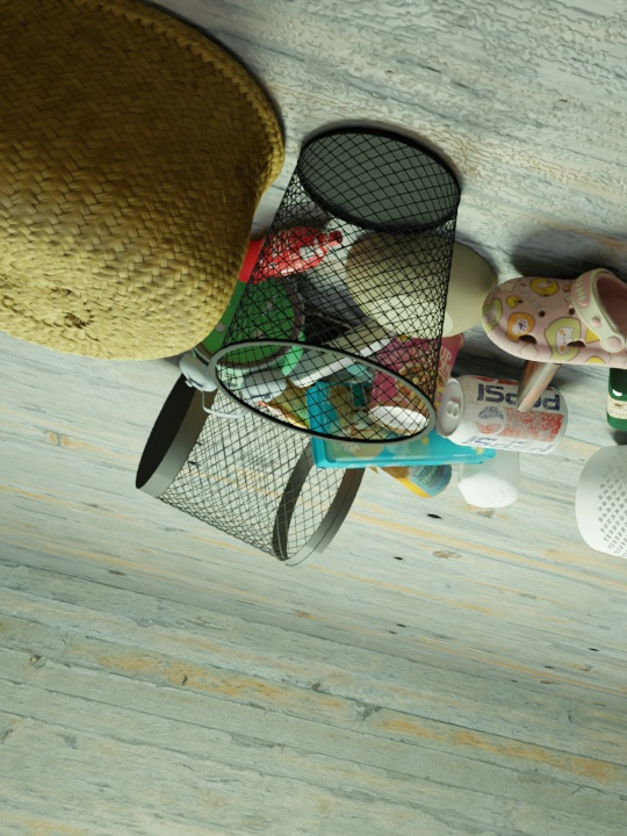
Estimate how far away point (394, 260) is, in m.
1.015
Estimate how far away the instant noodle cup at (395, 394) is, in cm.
114.7
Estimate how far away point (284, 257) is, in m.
1.006
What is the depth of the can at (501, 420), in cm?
119.3
